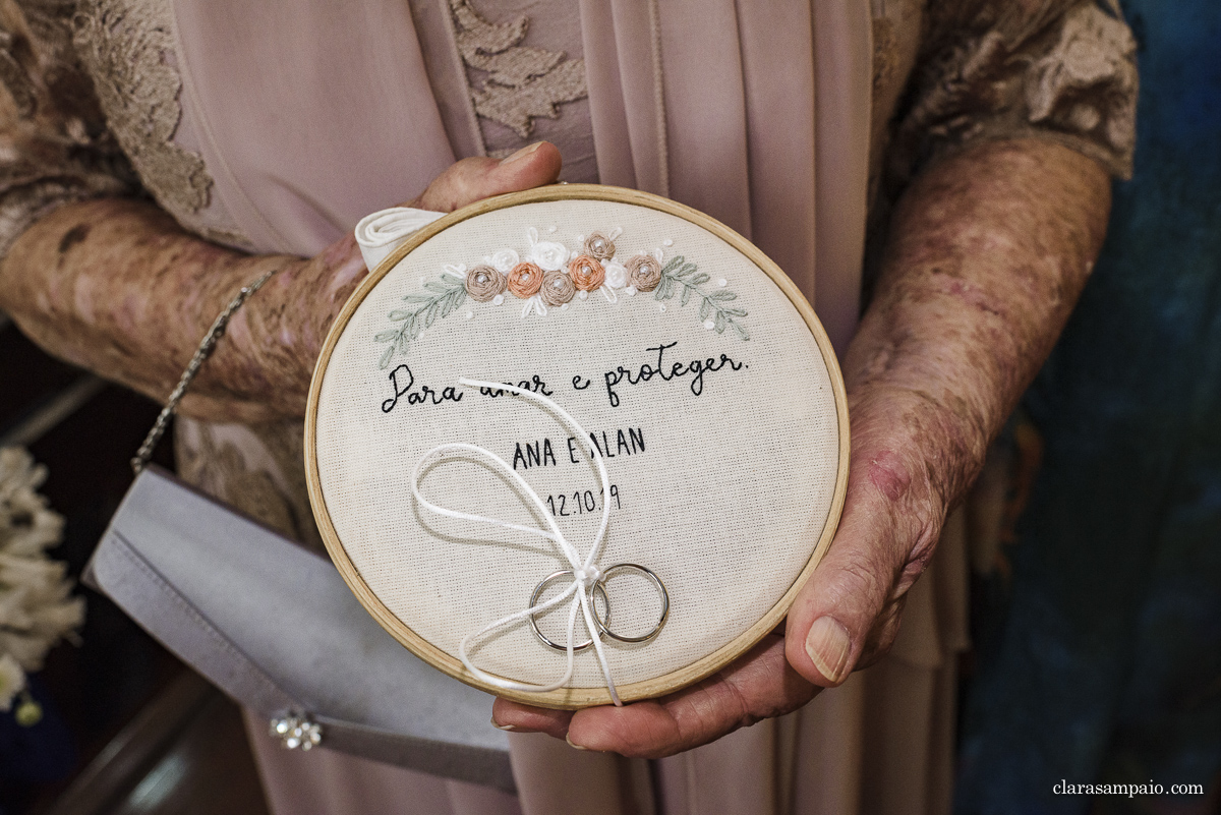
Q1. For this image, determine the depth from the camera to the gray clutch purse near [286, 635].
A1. ~0.354 meters

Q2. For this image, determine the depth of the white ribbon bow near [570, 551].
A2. ~0.266 meters

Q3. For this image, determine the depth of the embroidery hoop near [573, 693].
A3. ~0.268 meters

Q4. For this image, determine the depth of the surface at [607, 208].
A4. ~0.295 meters

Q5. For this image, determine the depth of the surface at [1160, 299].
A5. ~0.473 meters

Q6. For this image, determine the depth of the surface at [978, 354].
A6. ~0.339 meters

